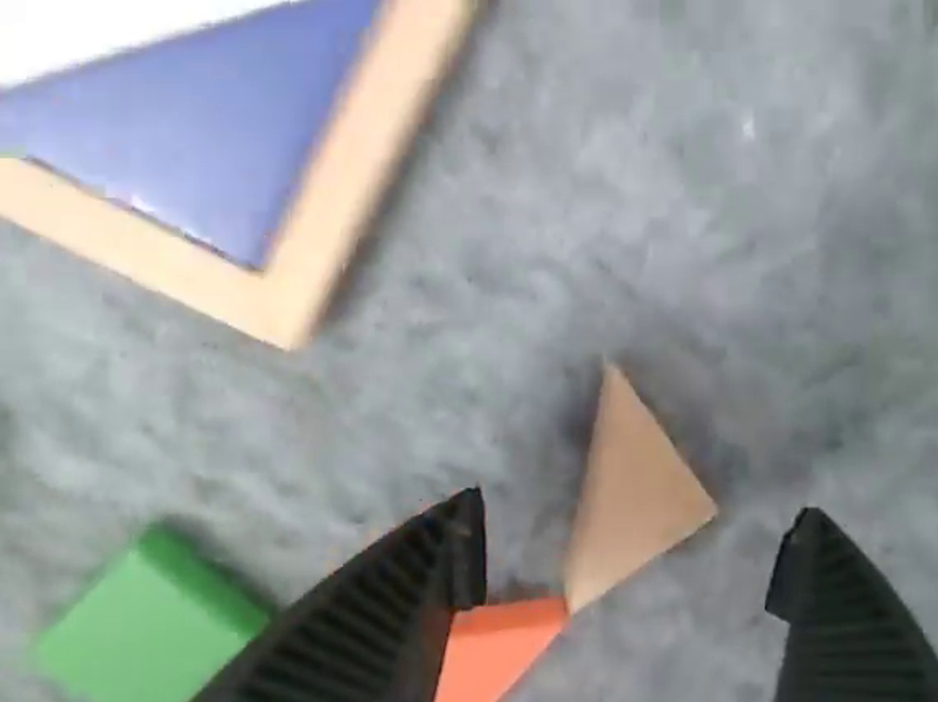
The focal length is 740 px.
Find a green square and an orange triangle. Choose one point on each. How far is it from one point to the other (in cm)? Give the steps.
Green square: at (162, 622), depth ≈ 13.3 cm
Orange triangle: at (497, 641), depth ≈ 13.5 cm
Offset in the image plane ≈ 6.0 cm
Depth offset = 13.5 - 13.3 = 0.2 cm
Total distance = sqrt(offset in the image plane^2 + depth offset^2) = sqrt(6.0^2 + 0.2^2) = 6.0 cm
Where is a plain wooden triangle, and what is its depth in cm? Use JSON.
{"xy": [643, 503], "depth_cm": 13.0}
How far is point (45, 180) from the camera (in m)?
0.108
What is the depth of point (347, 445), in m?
0.132
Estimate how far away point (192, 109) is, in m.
0.107
